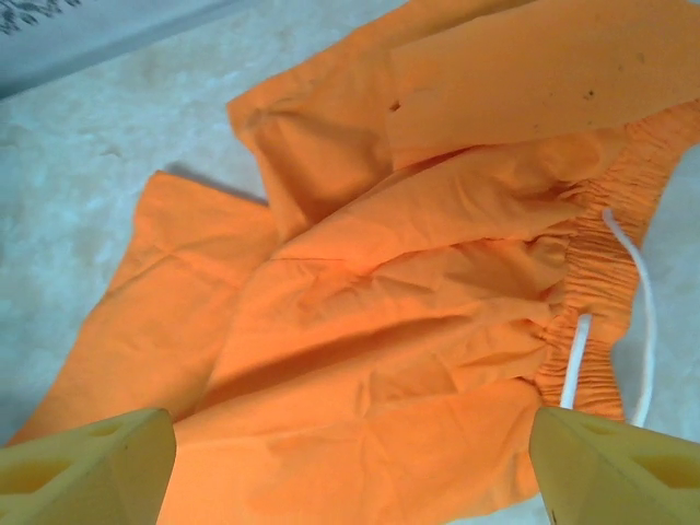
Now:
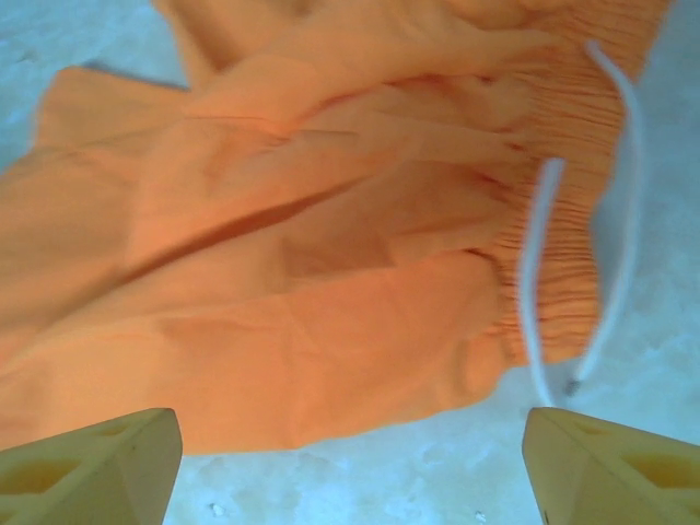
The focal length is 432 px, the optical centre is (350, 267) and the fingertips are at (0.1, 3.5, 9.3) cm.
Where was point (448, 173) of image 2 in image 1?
[501, 318]
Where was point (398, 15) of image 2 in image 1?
[460, 195]
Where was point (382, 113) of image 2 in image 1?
[446, 267]
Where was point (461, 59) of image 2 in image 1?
[510, 231]
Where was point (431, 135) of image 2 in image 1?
[486, 287]
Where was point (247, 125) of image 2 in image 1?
[333, 265]
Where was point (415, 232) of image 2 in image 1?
[474, 365]
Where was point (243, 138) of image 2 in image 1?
[329, 276]
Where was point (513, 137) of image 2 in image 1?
[551, 290]
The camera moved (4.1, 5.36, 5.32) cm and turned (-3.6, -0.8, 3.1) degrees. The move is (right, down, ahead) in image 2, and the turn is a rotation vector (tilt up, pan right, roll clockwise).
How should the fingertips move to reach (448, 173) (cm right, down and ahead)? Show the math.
Same point in image 1: (501, 318)
Lens distortion: small
Without the rotation = (501, 318) rotated by (3.6, 0.8, -3.1) degrees = (509, 282)
Disparity in y = 282 - 173 = 109 px
Pixels from centre = 282 - 267 = 15 px
Depth = (focal length × move down - pixels from centre × move ahead) / disparity = (432 × 5.36 - 15 × 5.32) / 109 = (2315.52 - 79.8) / 109 = 2235.72 / 109 = 20.5 cm
Right of the camera = (x - centre x) × depth / focal length = (448 - 350) × 20.5 / 432 = 4.7 cm
Down from the camera = (y - centre y) × depth / focal length = (173 - 267) × 20.5 / 432 = -4.5 cm
Offset = (right, down, depth) - fingertips = (4.7, -4.5, 20.5) - (0.1, 3.5, 9.3) = (4.6, -8.0, 11.2) cm
Would closing now pinch that exact spot? no
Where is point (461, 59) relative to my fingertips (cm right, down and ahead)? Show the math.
Same point in image 1: (510, 231)
Lens distortion: small
Without the rotation = (510, 231) rotated by (3.6, 0.8, -3.1) degrees = (515, 194)
Disparity in y = 194 - 59 = 135 px
Pixels from centre = 194 - 267 = -73 px
Depth = (focal length × move down - pixels from centre × move ahead) / disparity = (432 × 5.36 - (-73) × 5.32) / 135 = (2315.52 - (-388.36)) / 135 = 2703.88 / 135 = 20.0 cm
Right of the camera = (x - centre x) × depth / focal length = (461 - 350) × 20.0 / 432 = 5.1 cm
Down from the camera = (y - centre y) × depth / focal length = (59 - 267) × 20.0 / 432 = -9.6 cm
Offset = (right, down, depth) - fingertips = (5.1, -9.6, 20.0) - (0.1, 3.5, 9.3) = (5.0, -13.1, 10.7) cm
Would closing now pinch that exact spot? no
